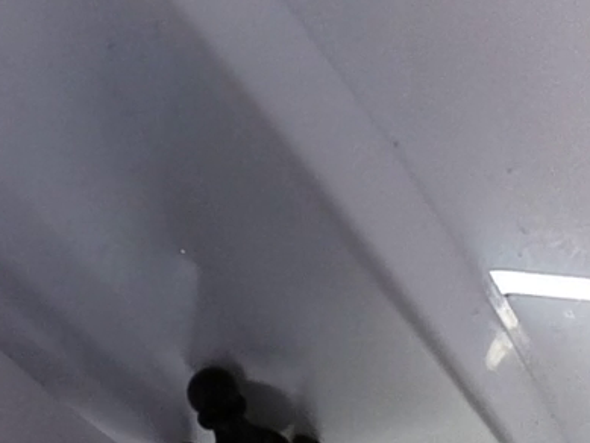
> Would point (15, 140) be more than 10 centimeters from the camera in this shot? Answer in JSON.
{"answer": false}
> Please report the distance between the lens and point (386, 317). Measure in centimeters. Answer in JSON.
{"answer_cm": 8}
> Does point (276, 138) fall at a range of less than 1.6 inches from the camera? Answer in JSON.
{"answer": false}
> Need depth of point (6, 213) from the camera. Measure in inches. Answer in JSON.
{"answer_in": 3}
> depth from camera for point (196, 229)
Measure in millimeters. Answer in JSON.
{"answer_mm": 69}
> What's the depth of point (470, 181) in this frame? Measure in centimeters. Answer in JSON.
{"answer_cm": 6}
